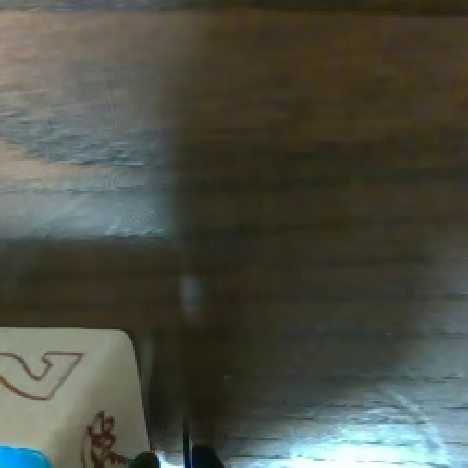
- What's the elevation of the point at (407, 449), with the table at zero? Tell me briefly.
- Its height is 0.0 centimetres.
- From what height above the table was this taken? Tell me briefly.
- The camera is at 8.0 centimetres.
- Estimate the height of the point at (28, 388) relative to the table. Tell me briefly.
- It's 1.7 centimetres up.
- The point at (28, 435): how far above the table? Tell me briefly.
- It's 2.7 centimetres up.
